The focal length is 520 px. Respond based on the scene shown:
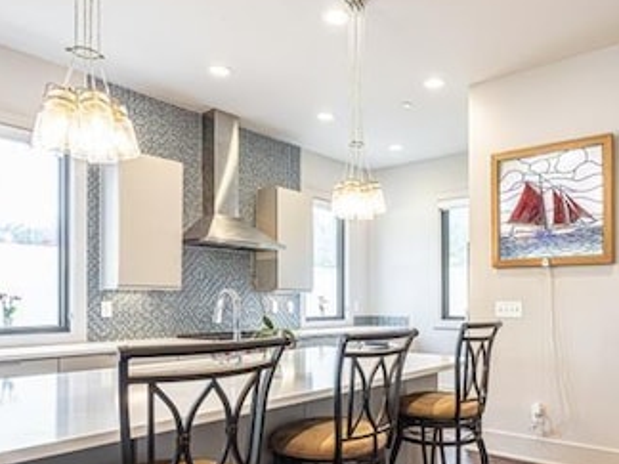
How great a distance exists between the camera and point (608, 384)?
309 centimetres

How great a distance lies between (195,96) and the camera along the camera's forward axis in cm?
462

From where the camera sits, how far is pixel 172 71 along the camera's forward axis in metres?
4.14

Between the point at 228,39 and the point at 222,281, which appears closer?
the point at 228,39

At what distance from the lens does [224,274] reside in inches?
199

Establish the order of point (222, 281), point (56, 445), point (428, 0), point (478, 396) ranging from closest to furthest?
point (56, 445)
point (478, 396)
point (428, 0)
point (222, 281)

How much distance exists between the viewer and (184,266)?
473 cm

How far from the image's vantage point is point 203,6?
323cm

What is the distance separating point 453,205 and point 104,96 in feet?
15.2

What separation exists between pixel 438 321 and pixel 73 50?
4.83 metres

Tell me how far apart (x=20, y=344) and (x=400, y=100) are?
3.38 meters

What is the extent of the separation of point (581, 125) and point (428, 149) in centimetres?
250

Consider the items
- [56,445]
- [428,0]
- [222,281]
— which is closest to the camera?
[56,445]

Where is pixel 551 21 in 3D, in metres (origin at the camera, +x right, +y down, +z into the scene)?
(1.47, -1.25, 3.12)

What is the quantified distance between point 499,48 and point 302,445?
114 inches

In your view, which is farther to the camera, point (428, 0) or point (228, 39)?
point (228, 39)

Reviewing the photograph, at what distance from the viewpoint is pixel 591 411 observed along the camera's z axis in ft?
10.3

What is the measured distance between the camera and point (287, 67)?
3.99 m

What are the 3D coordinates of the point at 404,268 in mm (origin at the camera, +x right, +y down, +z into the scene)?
(1179, 458, 6226)

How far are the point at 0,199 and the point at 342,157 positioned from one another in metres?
3.59

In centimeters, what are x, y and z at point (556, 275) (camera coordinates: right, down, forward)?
(174, 31, 344)

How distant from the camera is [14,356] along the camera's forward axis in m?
3.23

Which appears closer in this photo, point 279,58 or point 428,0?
point 428,0
